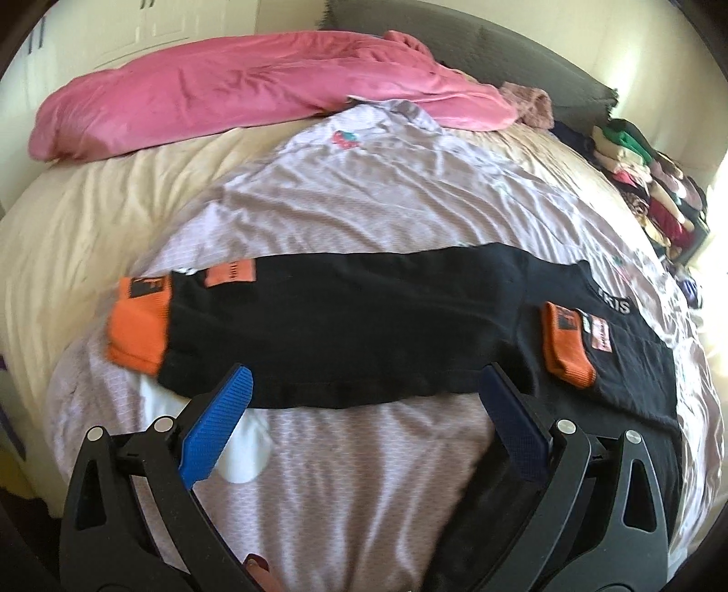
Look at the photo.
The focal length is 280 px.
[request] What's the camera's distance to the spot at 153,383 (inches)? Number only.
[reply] 5.7
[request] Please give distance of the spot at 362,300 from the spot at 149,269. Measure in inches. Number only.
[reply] 7.4
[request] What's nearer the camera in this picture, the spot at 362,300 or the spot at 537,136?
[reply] spot at 362,300
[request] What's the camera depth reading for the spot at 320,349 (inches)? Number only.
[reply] 7.3
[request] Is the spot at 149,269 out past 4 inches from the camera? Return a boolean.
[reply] True
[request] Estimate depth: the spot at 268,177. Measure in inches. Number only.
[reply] 12.5
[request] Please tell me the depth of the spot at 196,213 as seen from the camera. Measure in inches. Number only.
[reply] 10.1
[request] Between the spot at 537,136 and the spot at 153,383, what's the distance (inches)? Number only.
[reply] 62.8
